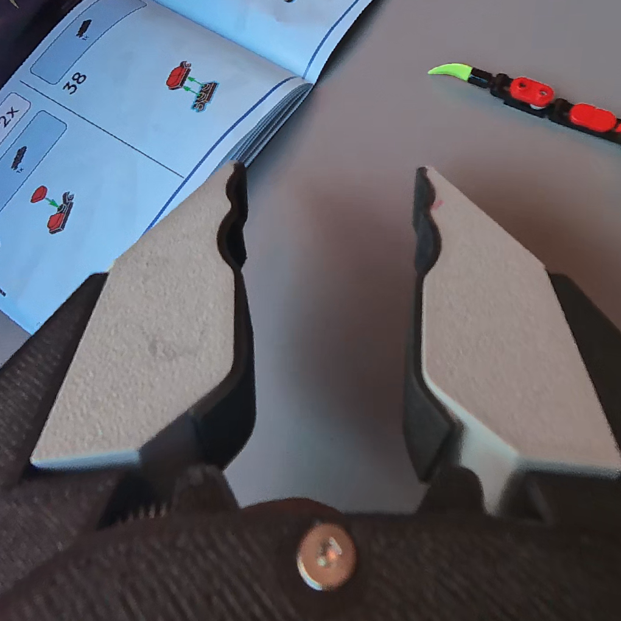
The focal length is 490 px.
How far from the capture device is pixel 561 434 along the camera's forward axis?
0.07 metres

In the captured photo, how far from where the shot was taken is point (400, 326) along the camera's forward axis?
16.5cm

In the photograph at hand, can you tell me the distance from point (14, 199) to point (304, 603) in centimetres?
17.7

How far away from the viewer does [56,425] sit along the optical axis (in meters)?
0.07

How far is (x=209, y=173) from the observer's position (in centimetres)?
16.4

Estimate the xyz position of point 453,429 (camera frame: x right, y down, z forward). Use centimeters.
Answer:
(2.0, 1.6, 7.2)

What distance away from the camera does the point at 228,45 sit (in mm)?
185

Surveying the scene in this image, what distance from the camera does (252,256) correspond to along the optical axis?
17.4 centimetres

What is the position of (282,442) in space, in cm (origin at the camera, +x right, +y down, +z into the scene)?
(-0.8, 3.8, 16.0)

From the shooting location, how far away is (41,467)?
0.224 ft

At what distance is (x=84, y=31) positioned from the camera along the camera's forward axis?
0.19 metres

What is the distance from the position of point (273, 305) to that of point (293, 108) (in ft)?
0.26

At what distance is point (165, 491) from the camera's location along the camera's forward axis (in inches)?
2.87

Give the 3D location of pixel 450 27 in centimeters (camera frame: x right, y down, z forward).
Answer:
(6.1, -12.3, 19.0)
